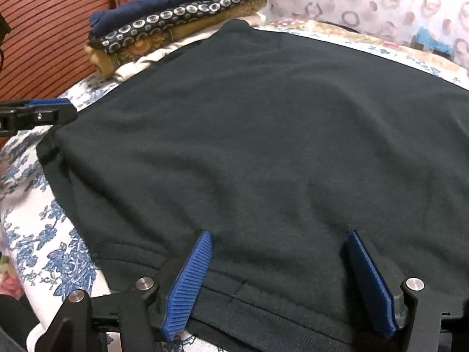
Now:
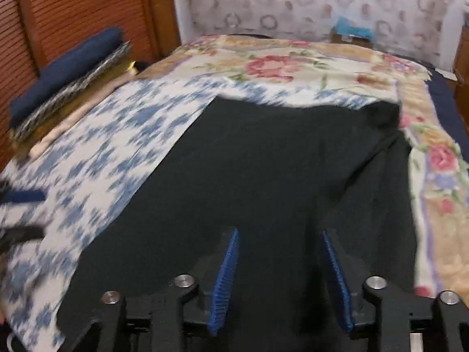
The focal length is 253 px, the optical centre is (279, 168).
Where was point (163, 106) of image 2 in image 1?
hidden
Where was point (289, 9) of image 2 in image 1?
[373, 9]
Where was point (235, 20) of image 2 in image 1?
[316, 10]
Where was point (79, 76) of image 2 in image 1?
out of view
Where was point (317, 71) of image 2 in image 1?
hidden
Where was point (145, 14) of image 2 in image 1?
out of view
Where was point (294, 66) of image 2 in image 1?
hidden
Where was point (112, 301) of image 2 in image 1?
on the gripper
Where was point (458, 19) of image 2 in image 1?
out of view
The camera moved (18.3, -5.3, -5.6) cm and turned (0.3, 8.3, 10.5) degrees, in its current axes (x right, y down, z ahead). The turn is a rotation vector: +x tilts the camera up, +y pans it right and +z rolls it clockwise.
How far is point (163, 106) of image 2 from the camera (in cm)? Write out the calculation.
Same point in image 1: hidden, so can't triangulate
Depth ≈ 36.7 cm
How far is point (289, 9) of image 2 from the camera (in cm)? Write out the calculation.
Same point in image 1: (373, 9)
Lens distortion: too large to triangulate
Depth ≈ 174.9 cm
